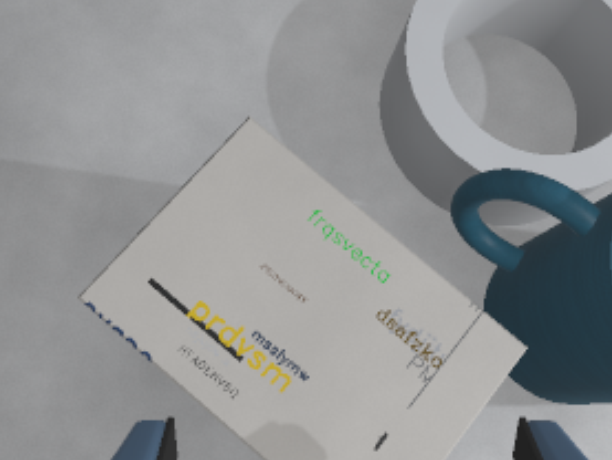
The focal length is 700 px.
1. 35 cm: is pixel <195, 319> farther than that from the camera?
No
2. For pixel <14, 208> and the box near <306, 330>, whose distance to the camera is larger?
Looks like pixel <14, 208>.
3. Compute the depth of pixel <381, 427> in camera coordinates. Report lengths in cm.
The camera is 19.5 cm from pixel <381, 427>.
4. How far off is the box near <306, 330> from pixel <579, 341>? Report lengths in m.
Straight line: 0.087 m.
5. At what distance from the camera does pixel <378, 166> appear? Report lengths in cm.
30.2 cm, roughly.
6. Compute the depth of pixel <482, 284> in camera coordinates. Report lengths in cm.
Roughly 29.3 cm from the viewpoint.
